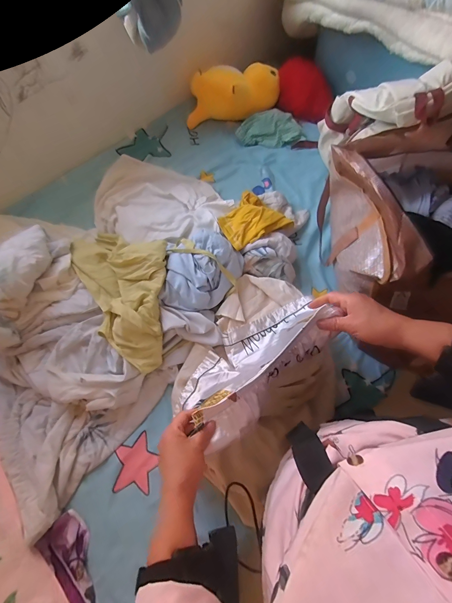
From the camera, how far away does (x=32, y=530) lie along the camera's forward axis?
0.652 metres

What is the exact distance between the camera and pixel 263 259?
2.738 feet

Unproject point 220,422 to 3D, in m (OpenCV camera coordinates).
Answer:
(-0.009, 0.176, 0.428)

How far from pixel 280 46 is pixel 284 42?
2.0 cm

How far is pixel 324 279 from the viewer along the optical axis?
34.43 inches

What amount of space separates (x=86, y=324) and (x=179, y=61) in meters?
1.035

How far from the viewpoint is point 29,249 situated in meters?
0.762

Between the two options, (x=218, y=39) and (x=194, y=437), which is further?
(x=218, y=39)

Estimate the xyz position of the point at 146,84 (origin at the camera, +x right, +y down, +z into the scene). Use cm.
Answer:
(-29.4, -80.3, 108.5)

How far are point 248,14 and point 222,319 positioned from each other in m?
1.159

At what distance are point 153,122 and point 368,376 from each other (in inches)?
46.95

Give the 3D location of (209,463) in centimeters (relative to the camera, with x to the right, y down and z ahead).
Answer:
(-3.8, 37.9, 68.3)

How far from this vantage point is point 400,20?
0.825m

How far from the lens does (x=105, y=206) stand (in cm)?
99.5

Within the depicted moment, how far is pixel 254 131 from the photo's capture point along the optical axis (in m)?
1.078

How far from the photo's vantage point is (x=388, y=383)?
2.574ft

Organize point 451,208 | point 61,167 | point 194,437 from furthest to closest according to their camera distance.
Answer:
point 61,167
point 451,208
point 194,437

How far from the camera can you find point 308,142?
1.062 meters

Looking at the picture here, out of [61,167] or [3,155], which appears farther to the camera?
[61,167]

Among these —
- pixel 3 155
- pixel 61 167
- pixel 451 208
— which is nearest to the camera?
pixel 451 208

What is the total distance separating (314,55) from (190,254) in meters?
1.037

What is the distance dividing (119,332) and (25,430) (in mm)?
361

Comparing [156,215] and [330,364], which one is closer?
[330,364]
